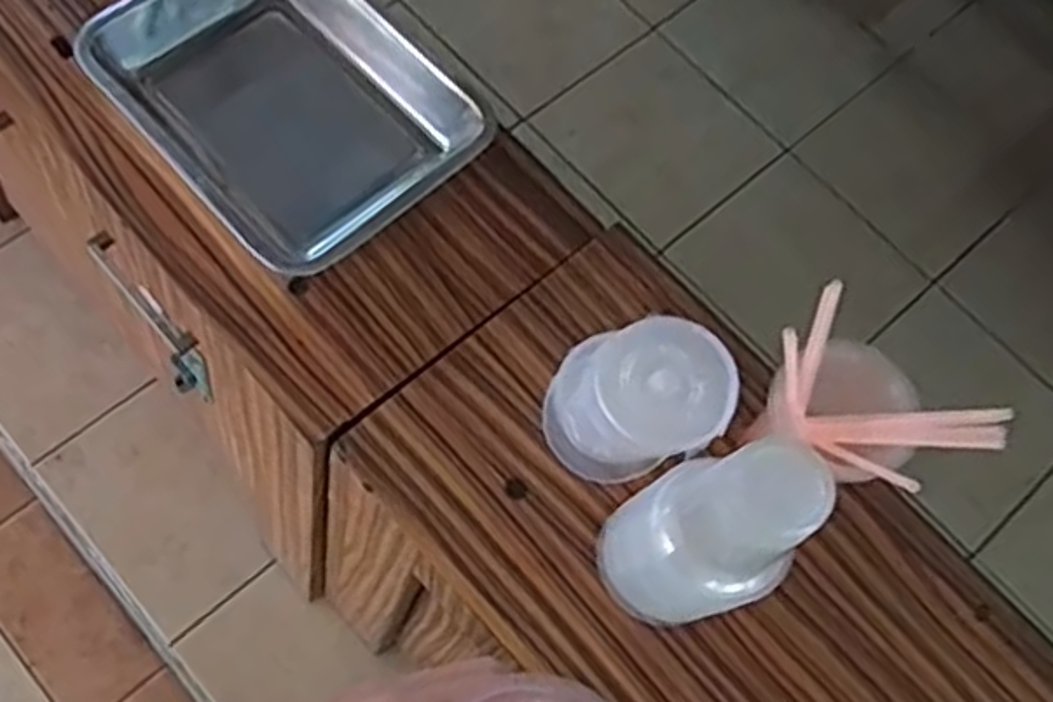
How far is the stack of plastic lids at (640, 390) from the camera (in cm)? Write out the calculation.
Edge pixels: (545, 438), (731, 355)
True size ≈ 14.3 cm
Apparent size = √((731 − 545)² + (438 − 355)²) = 204 px
Focal length ≈ 1000 px
Distance from the camera = focal length × true size / apparent size = 1000 × 14.3 / 204 = 70.1 cm
